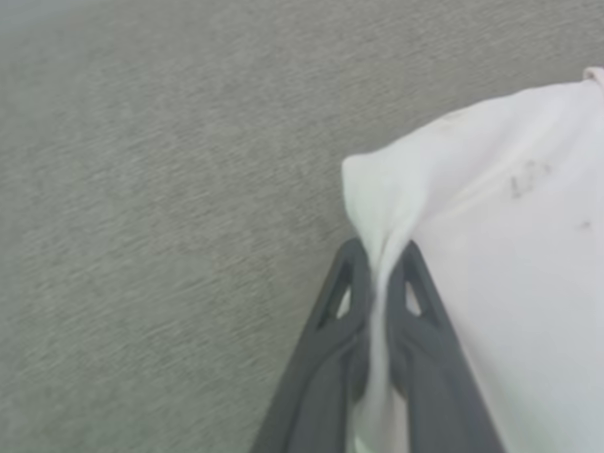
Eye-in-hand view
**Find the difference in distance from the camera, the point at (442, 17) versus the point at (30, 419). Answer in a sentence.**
The distance from the camera to the point at (442, 17) minus the distance to the point at (30, 419) comes out to 4.1 cm.

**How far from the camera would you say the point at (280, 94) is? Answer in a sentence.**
The camera depth at the point at (280, 94) is 20.2 cm.

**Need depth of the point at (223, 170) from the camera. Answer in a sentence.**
The camera sees the point at (223, 170) at a depth of 19.2 cm.

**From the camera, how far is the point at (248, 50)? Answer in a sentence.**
From the look of it, the point at (248, 50) is 21.4 cm from the camera.

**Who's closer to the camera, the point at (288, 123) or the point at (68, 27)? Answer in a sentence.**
Comparing the point at (288, 123) with the point at (68, 27), the nearer to the camera is the point at (288, 123).

